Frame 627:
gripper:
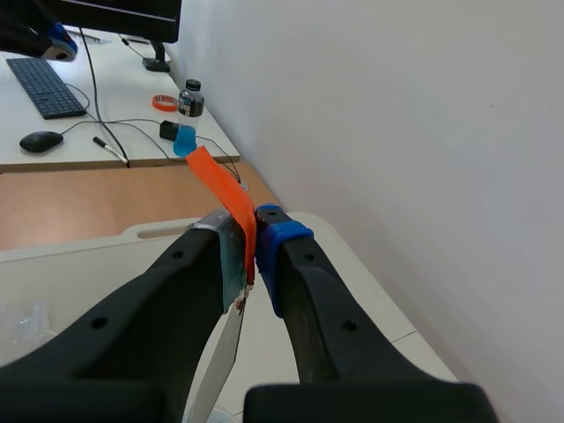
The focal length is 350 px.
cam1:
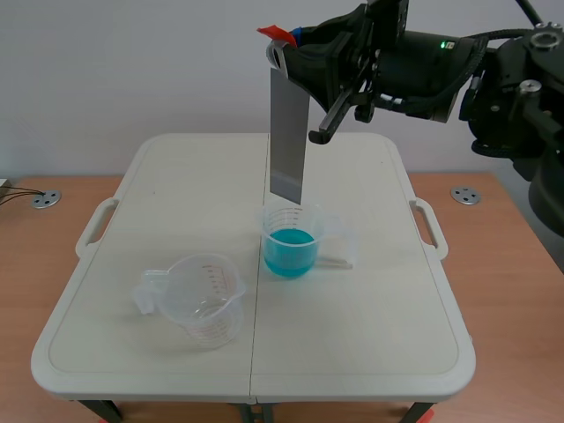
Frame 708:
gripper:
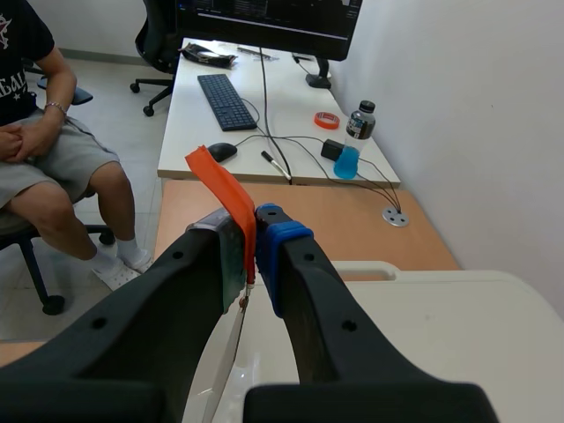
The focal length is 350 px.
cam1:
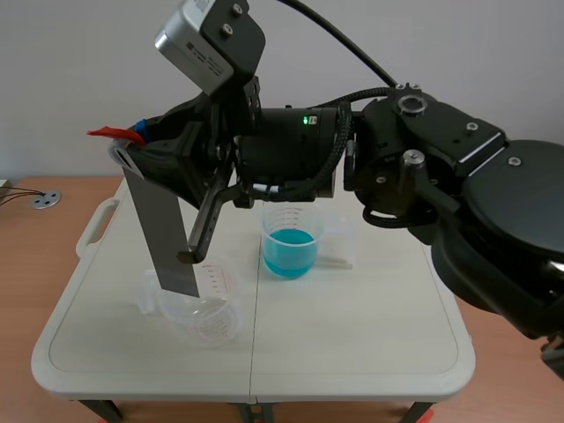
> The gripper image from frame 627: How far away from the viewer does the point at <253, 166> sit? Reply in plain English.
Its depth is about 110 centimeters.
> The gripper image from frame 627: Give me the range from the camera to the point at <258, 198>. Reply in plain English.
98 centimeters.
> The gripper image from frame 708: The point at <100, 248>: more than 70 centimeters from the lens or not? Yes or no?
yes
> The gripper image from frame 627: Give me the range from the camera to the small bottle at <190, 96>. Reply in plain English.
Its depth is about 91 centimeters.
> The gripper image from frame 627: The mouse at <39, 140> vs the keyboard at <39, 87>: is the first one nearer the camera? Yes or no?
yes
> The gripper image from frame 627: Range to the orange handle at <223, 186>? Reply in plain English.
Approximately 11 centimeters.
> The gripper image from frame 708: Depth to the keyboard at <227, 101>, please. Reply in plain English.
I'd estimate 118 centimeters.
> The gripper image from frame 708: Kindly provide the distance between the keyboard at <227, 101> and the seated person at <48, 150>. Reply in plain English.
About 57 centimeters.
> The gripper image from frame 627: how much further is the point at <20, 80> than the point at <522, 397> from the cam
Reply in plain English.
by 53 centimeters
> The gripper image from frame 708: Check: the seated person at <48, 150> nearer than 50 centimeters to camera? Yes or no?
no
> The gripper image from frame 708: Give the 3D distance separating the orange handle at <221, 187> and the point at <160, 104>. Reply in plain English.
That's roughly 262 centimeters.
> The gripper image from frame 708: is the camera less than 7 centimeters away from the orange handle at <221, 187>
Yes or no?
no
